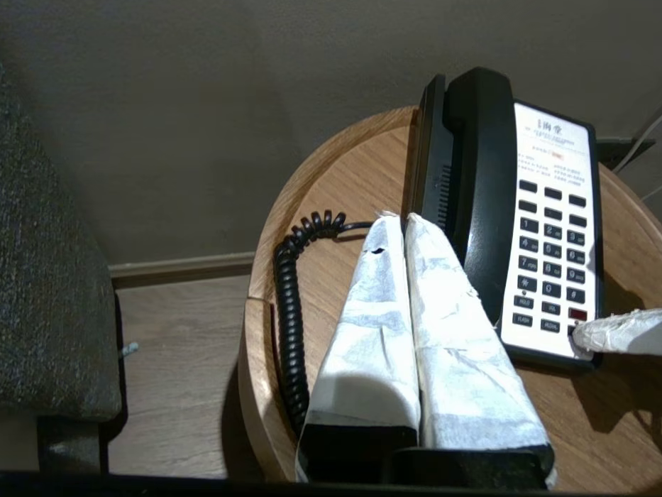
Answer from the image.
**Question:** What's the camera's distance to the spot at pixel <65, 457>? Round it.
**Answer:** The spot at pixel <65, 457> appears at a camera distance of 53 centimeters.

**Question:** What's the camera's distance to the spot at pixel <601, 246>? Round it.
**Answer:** The spot at pixel <601, 246> appears at a camera distance of 34 centimeters.

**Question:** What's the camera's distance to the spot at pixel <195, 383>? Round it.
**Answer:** The spot at pixel <195, 383> appears at a camera distance of 85 centimeters.

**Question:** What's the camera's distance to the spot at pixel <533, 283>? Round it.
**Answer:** The spot at pixel <533, 283> appears at a camera distance of 32 centimeters.

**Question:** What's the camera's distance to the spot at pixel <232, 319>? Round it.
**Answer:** The spot at pixel <232, 319> appears at a camera distance of 91 centimeters.

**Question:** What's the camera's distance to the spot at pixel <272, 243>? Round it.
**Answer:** The spot at pixel <272, 243> appears at a camera distance of 34 centimeters.

